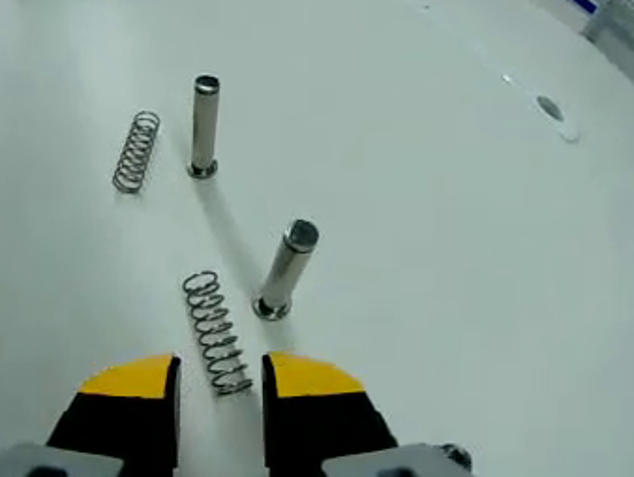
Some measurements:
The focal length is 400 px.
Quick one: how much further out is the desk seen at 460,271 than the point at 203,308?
5.0 cm
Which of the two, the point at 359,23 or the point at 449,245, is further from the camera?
The point at 359,23
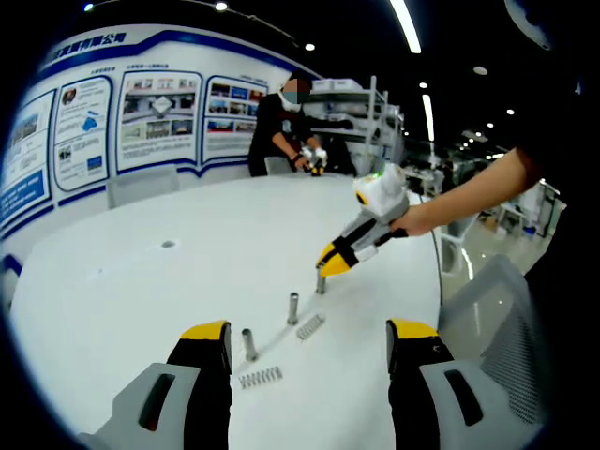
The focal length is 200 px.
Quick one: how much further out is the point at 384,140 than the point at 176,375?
286.1 cm
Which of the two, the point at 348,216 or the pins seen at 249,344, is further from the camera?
The point at 348,216
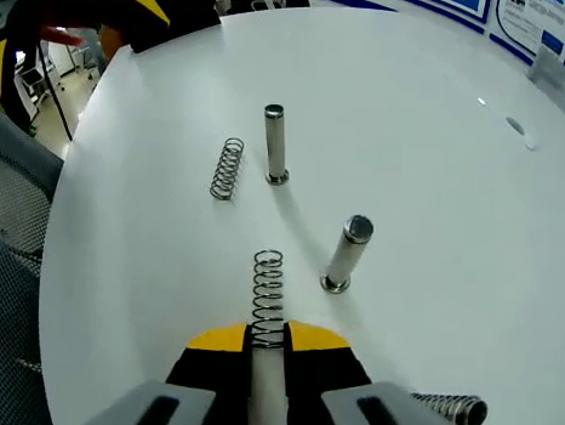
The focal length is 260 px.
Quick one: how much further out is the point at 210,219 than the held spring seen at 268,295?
3.1 cm
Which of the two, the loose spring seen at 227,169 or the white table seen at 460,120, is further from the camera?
The white table
